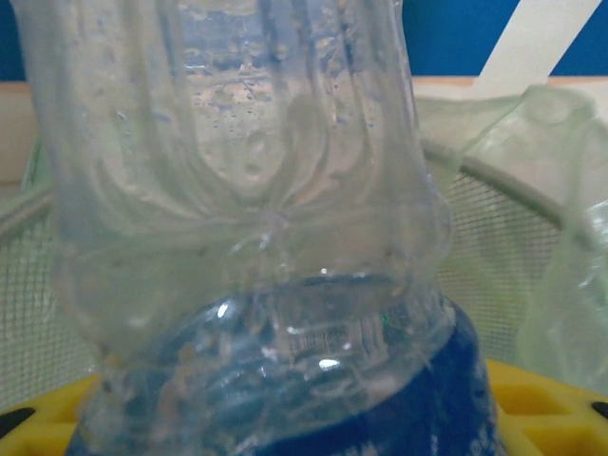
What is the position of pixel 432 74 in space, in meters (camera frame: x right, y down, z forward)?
(0.177, -0.211, 0.512)

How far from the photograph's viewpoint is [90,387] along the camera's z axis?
0.07 meters

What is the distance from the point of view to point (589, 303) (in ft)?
0.55

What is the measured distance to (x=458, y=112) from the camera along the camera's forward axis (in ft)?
0.70

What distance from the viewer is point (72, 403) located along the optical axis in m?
0.07

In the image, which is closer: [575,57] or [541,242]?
[541,242]

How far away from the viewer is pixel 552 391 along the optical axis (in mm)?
67

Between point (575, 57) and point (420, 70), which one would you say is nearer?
point (420, 70)

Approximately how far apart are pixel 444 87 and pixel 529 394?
21.46 inches

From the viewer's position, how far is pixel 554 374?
0.18 m

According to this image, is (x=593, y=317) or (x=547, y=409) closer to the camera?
(x=547, y=409)

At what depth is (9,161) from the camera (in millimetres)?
458

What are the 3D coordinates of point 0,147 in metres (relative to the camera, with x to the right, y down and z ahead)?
(-0.364, -0.095, 0.442)

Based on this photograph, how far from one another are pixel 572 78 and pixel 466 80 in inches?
7.55

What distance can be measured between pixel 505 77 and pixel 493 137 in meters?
0.42

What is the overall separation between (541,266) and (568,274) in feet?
0.05

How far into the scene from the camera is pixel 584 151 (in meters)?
0.17

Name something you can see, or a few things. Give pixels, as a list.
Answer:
- held bottle [237,189]
